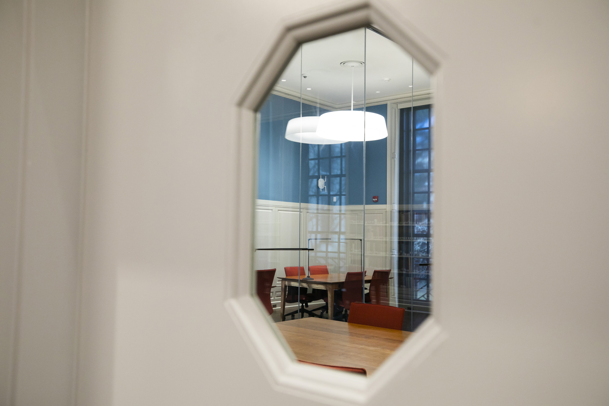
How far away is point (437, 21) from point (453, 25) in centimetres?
4

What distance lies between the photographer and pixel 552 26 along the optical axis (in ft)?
2.41

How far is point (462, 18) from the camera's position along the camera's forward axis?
2.64 ft

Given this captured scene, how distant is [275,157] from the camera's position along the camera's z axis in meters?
5.32

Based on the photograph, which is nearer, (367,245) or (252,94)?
(252,94)

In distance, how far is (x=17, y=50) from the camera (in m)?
1.43

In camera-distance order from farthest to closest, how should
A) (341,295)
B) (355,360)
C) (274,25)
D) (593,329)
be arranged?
(341,295) → (355,360) → (274,25) → (593,329)

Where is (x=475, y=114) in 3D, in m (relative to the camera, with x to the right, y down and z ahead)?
(0.32, -0.17, 0.79)

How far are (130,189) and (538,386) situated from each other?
1.24 metres

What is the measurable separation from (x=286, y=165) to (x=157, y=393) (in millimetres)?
4216

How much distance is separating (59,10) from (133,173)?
673 millimetres

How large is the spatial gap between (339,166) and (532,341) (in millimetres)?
4389

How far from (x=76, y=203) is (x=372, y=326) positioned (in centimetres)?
188

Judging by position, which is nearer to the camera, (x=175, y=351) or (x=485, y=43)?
(x=485, y=43)

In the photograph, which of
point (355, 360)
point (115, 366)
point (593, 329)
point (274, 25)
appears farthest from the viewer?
point (355, 360)

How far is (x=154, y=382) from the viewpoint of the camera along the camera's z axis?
1.27 m

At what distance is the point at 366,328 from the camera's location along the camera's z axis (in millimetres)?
2584

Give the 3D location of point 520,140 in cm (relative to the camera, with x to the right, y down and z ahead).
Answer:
(39, -11, 75)

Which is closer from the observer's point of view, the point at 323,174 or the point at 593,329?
the point at 593,329

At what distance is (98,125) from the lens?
4.93ft

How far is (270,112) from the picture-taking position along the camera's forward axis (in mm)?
5320

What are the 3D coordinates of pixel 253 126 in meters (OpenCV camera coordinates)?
(-0.14, -0.21, 1.16)

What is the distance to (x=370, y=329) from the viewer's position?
254 cm
